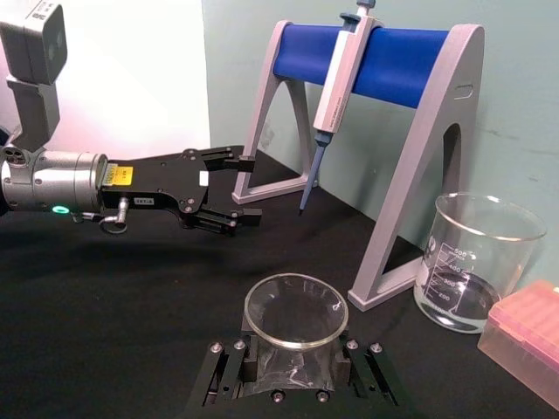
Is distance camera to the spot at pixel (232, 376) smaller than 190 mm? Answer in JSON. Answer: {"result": true}
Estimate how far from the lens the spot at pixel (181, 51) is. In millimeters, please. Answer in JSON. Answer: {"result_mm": 942}
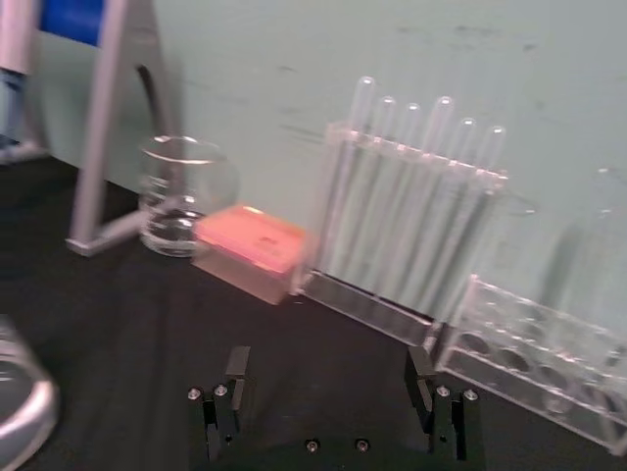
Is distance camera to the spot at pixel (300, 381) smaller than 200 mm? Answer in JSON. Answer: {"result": false}
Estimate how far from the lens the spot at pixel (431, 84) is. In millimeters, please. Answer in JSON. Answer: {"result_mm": 358}
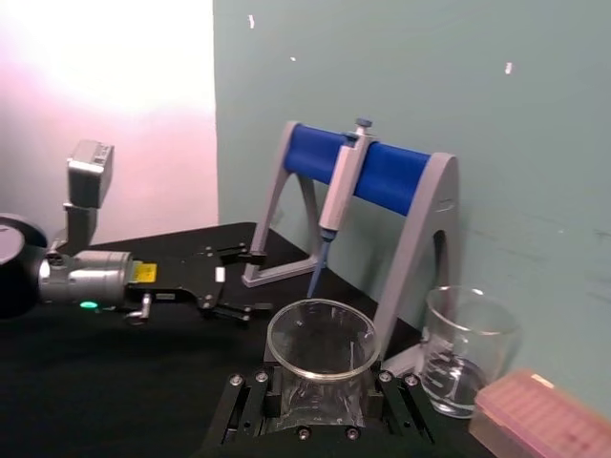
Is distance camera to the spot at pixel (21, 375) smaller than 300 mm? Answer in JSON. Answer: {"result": false}
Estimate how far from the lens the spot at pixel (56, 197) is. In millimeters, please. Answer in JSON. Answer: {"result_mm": 950}
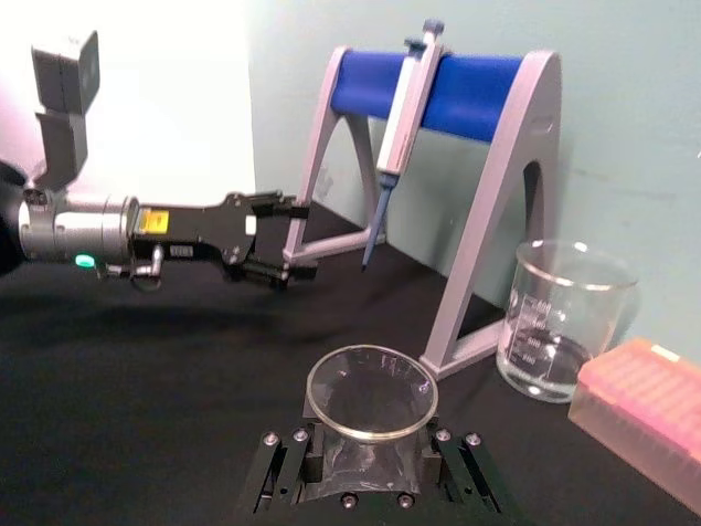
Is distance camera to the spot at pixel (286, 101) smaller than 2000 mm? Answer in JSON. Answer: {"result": true}
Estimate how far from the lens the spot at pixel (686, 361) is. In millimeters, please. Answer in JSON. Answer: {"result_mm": 360}
